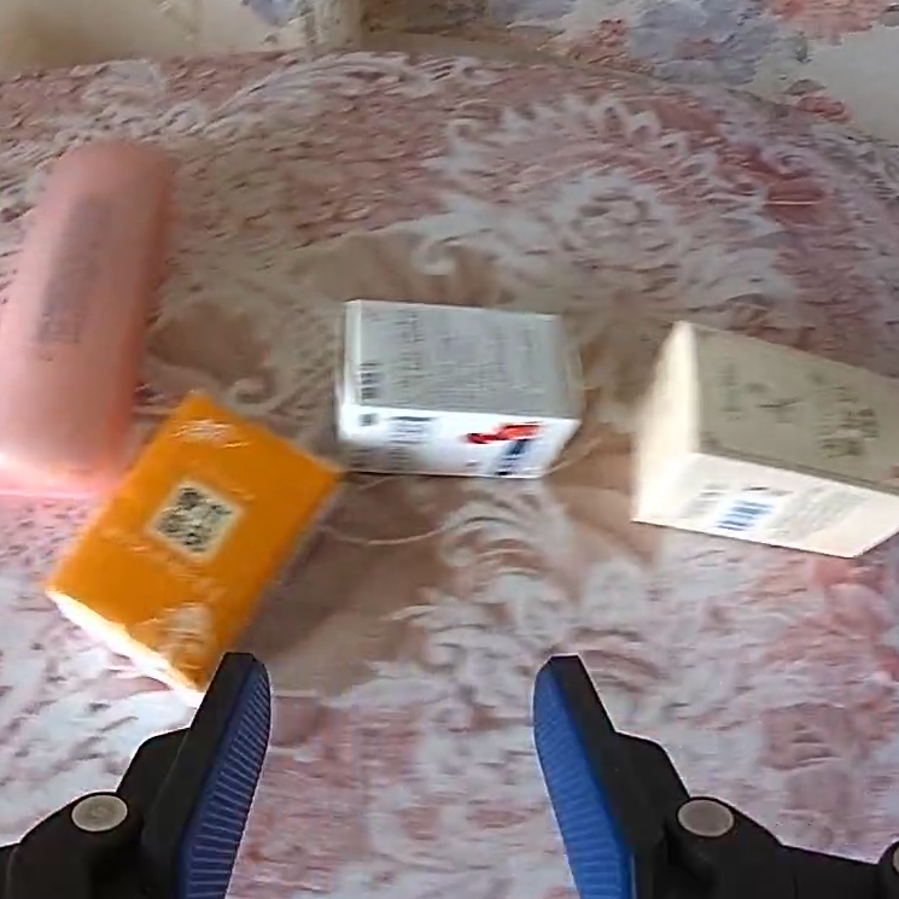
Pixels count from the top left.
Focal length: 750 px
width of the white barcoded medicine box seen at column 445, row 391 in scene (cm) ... 7.1
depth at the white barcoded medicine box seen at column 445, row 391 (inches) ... 8.2
